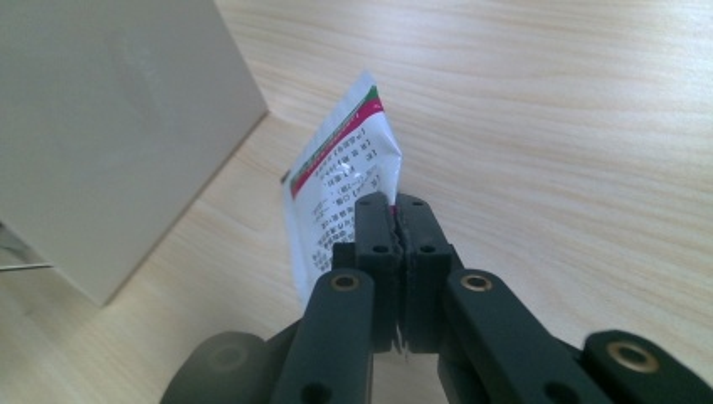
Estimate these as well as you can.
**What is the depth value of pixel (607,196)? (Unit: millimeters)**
Around 141 millimeters.

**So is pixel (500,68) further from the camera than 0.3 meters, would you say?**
No

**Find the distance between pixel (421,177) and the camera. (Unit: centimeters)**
Looks like 16.2 centimeters.

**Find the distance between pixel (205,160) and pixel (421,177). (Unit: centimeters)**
Estimated: 10.3 centimeters.

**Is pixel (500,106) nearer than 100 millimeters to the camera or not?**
No

